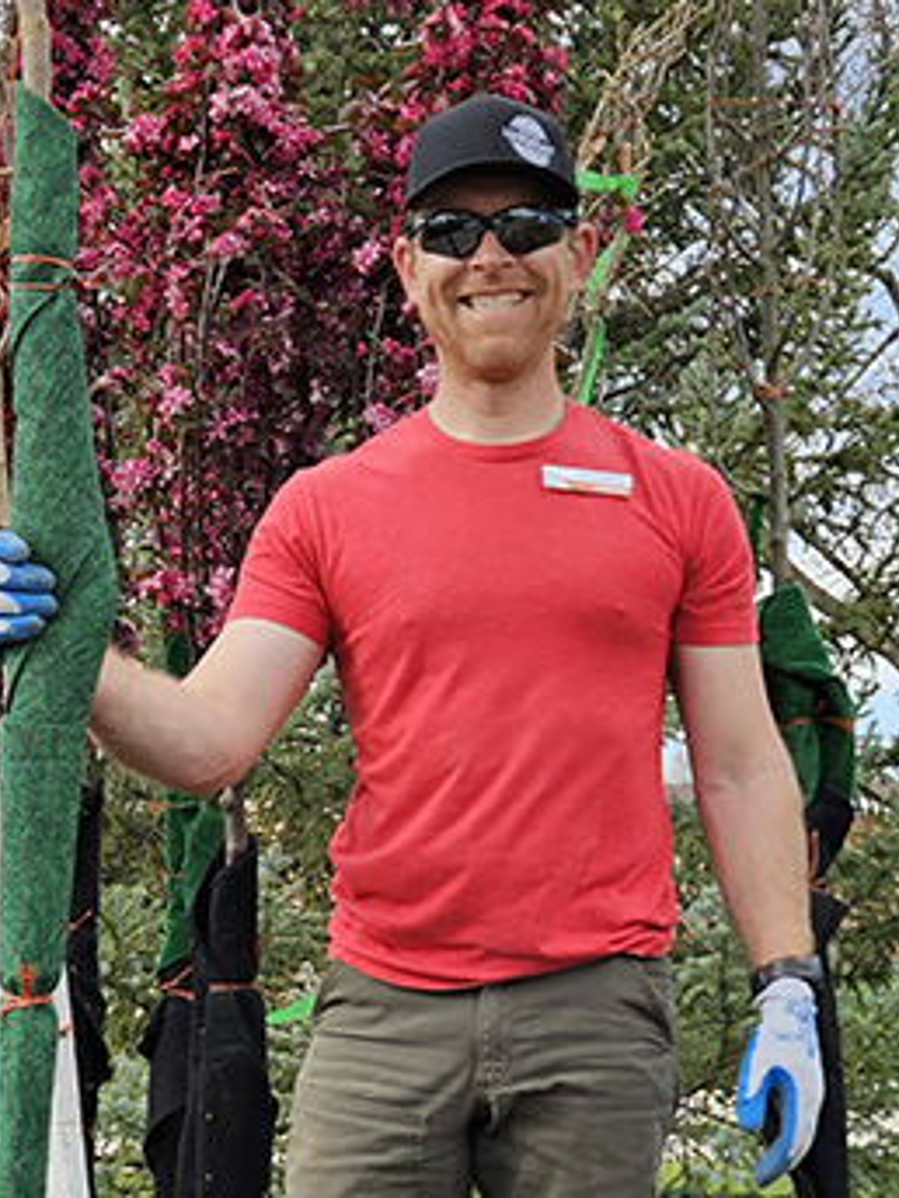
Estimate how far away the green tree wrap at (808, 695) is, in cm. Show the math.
Opposite edges: (772, 591), (849, 804)
Actual span ≈ 30.7 cm
Span in the image = √((849 - 772)² + (804 - 591)²) = 226 px
Focal length ≈ 2520 px
Distance from the camera = focal length × actual span / span in the image = 2520 × 30.7 / 226 = 342.3 cm
